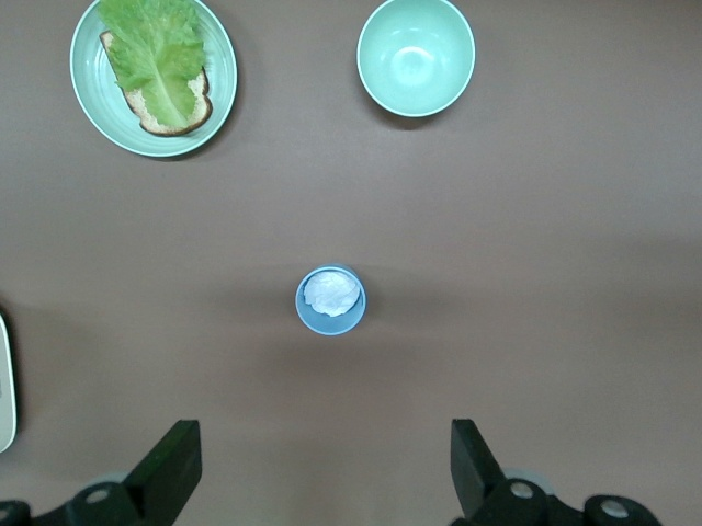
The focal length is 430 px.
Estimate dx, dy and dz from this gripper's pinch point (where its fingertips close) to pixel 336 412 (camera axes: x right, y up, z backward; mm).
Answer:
(-16, -146, -445)

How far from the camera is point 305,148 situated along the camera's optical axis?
0.546 m

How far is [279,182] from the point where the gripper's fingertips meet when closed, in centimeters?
43.5

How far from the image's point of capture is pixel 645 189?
559 millimetres

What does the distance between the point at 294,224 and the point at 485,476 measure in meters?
0.477

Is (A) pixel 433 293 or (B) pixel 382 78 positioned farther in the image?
(A) pixel 433 293

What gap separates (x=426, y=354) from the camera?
596mm

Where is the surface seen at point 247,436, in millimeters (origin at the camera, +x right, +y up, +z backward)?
(-155, -246, -615)

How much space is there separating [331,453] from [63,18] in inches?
26.40

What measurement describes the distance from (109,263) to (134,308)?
69mm

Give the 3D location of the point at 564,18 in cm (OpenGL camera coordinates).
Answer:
(26.0, 31.0, -52.2)

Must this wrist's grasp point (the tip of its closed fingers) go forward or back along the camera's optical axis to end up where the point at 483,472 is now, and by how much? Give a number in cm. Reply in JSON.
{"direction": "back", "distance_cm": 5.0}

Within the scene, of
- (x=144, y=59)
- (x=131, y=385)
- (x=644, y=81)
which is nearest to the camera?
(x=144, y=59)

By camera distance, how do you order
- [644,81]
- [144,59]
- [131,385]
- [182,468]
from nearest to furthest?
[182,468], [144,59], [644,81], [131,385]

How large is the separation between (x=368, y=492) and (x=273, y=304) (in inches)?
12.56

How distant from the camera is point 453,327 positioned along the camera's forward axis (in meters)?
0.589

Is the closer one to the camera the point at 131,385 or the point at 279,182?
the point at 279,182

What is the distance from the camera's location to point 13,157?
0.544 metres

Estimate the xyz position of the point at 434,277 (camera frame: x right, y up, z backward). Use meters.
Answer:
(0.109, -0.014, -0.577)

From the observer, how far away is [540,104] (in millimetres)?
539

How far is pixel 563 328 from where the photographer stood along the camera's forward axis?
23.25 inches

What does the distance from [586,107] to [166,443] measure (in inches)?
23.67

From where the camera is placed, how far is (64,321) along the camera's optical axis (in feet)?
1.910

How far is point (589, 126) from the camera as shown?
1.786ft

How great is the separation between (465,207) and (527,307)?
164mm

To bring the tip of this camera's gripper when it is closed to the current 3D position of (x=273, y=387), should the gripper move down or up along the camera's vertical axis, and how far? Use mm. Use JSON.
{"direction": "down", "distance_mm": 108}
